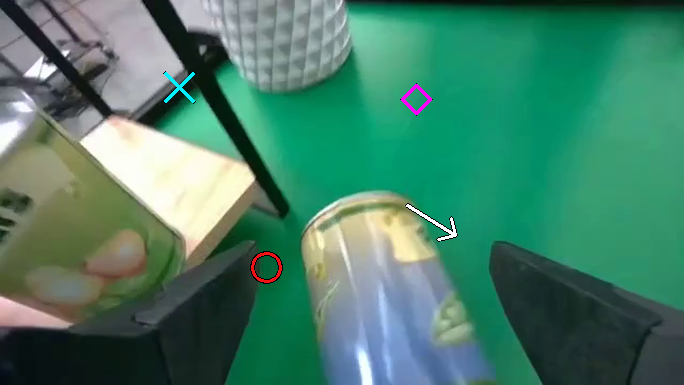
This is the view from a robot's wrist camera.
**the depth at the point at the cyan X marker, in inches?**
15.7

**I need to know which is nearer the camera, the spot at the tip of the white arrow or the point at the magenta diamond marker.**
spot at the tip of the white arrow

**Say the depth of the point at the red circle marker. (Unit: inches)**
9.2

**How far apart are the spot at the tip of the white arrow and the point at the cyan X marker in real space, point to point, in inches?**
13.9

